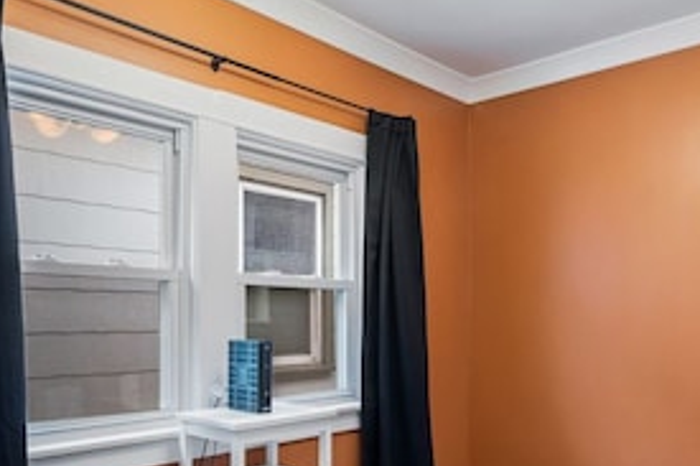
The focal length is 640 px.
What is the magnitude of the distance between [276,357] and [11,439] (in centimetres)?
129

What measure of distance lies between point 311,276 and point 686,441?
2.01m

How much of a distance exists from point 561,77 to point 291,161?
1.56 m

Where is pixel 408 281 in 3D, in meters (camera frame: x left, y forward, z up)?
(-0.33, 3.33, -0.27)

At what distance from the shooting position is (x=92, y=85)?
8.02 ft

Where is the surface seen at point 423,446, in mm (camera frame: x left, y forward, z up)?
(-398, 3205, -1131)

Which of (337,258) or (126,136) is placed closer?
(126,136)

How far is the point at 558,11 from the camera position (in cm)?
305

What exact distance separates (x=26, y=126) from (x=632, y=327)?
108 inches

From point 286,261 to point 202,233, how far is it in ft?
1.91

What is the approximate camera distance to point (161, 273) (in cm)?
263

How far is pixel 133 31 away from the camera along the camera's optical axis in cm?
259

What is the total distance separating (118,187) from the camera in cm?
263

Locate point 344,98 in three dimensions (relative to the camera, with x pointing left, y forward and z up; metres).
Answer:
(-0.01, 3.30, 0.63)

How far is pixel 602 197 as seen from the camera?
129 inches

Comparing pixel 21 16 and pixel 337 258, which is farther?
pixel 337 258

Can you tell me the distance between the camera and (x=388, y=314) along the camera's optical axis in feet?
10.6

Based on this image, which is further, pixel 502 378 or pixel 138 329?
pixel 502 378

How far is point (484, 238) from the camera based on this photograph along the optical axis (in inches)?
151

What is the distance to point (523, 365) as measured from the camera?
11.5ft

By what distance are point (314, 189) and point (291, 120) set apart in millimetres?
422
